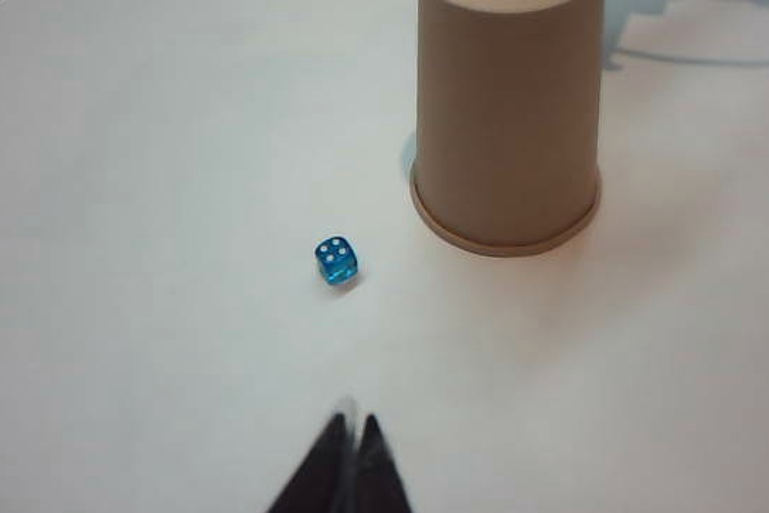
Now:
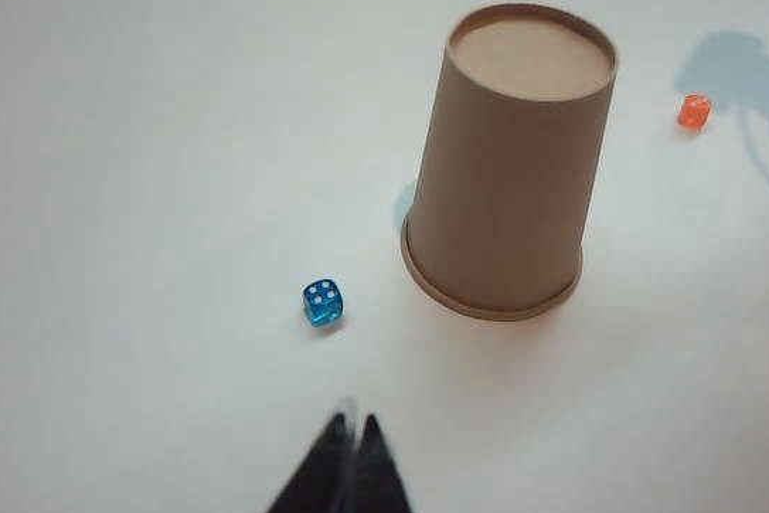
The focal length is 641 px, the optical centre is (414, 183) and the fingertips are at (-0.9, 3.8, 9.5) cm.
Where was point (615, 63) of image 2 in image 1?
out of view
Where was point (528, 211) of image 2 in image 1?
[532, 134]
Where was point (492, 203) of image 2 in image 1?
[491, 131]
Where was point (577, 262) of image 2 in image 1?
[595, 183]
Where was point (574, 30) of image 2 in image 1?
out of view
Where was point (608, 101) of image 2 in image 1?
[601, 1]
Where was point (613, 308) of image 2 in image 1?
[639, 225]
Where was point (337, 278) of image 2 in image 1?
[347, 234]
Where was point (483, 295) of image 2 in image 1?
[500, 232]
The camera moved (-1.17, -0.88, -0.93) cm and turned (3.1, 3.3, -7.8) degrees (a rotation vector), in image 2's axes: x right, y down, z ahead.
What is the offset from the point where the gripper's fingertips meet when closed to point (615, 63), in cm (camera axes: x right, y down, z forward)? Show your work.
In image 1: out of view, so can't triangulate
Estimated depth: about 19.3 cm
Right of the camera = (x - centre x) * depth / focal length = (615 - 414) * 19.3 / 641 = 6.1 cm
Down from the camera = (y - centre y) * depth / focal length = (63 - 183) * 19.3 / 641 = -3.6 cm
From the fingertips = (right, down, depth) - fingertips = (6.1, -3.6, 19.3) - (-0.9, 3.8, 9.5) = (7.0, -7.4, 9.8) cm
Is that point where the fingertips would close? no
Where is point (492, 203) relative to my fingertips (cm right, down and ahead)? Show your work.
In image 1: (491, 131)
Lens distortion: small
Without the rotation = (491, 131) rotated by (-3.1, -3.3, 7.8) degrees = (458, 174)
Disparity in x = 458 - 492 = -34 px
Pixels from centre = 458 - 414 = 44 px
Depth = (focal length * move right - pixels from centre * move ahead) / disparity = (641 * (-1.17) - 44 * (-0.93)) / (-34) = (-749.97 - (-40.92)) / (-34) = -709.05 / (-34) = 20.9 cm
Right of the camera = (x - centre x) * depth / focal length = (492 - 414) * 20.9 / 641 = 2.5 cm
Down from the camera = (y - centre y) * depth / focal length = (203 - 183) * 20.9 / 641 = 0.7 cm
From the fingertips = (right, down, depth) - fingertips = (2.5, 0.7, 20.9) - (-0.9, 3.8, 9.5) = (3.4, -3.1, 11.4) cm
Is that point where the fingertips would close? no
